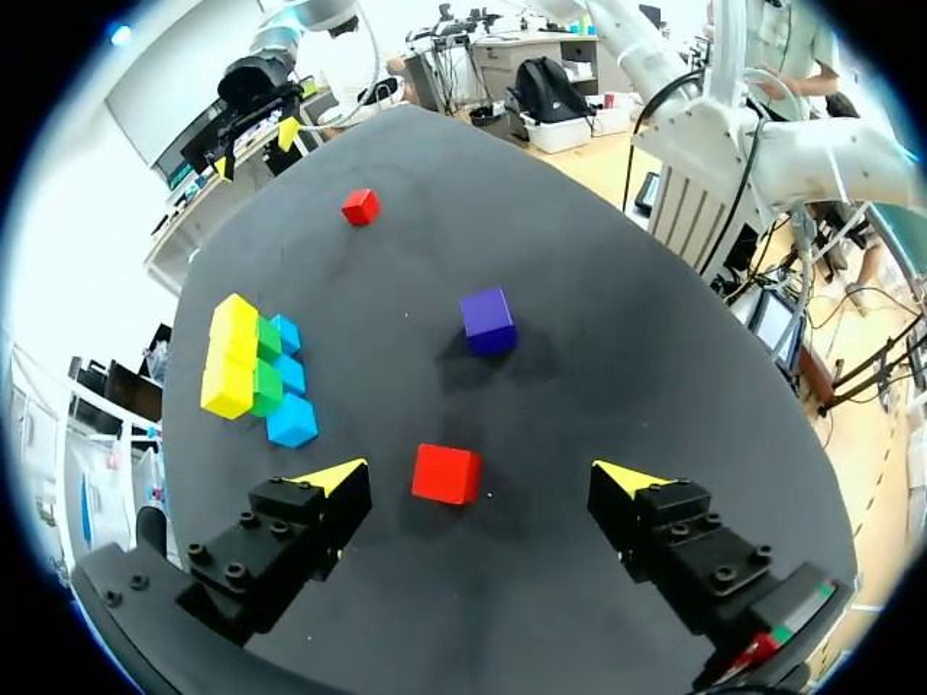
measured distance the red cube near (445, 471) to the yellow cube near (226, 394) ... 15.0 centimeters.
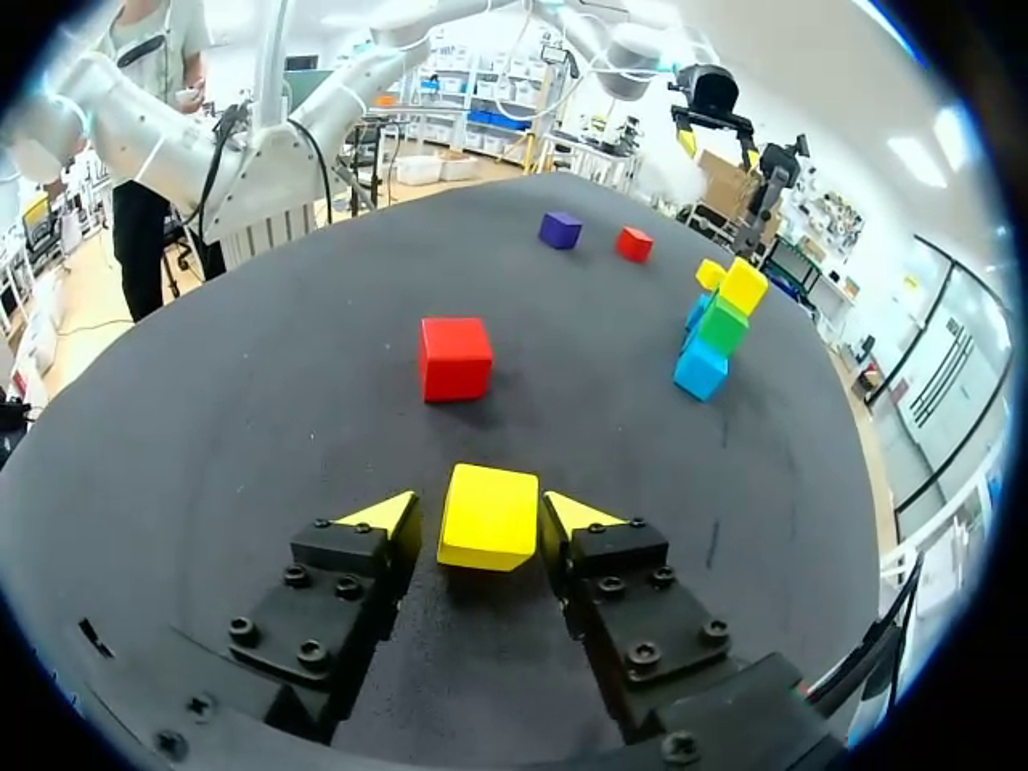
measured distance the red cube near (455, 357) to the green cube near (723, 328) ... 18.4 centimeters.
